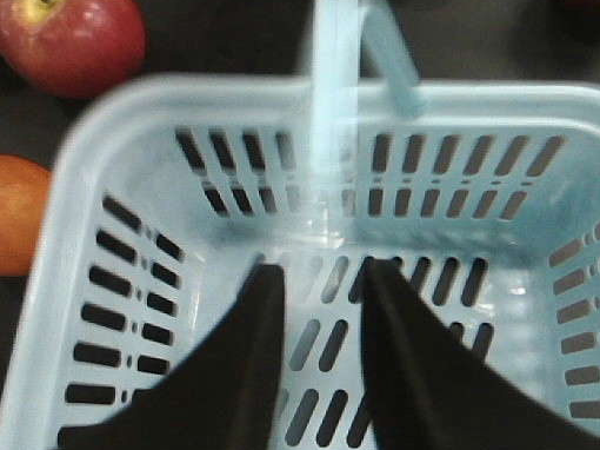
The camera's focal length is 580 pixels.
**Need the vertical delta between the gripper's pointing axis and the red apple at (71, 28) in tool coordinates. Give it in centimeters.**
up by 1.3 cm

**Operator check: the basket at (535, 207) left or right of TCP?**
right

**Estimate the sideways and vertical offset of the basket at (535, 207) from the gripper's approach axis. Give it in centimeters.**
right by 12.5 cm; down by 7.5 cm

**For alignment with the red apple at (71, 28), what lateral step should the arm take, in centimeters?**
left by 16.1 cm

